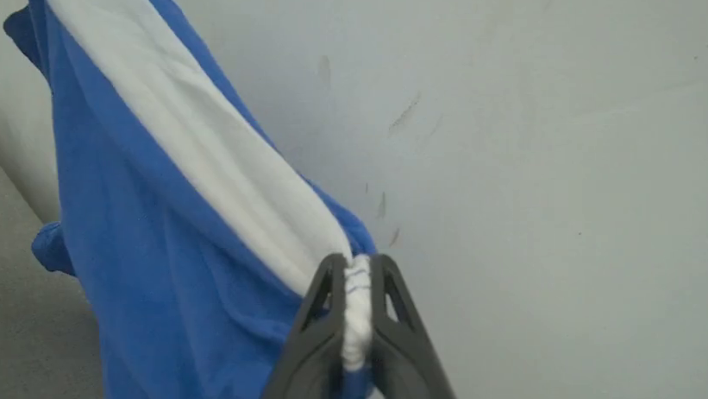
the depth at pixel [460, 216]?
Pixel [460, 216] sits about 206 millimetres away.
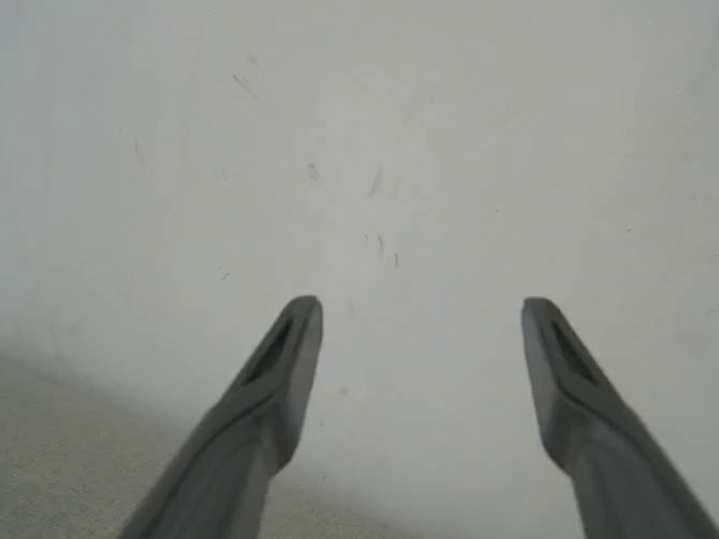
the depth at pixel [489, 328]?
Pixel [489, 328] sits about 460 millimetres away.
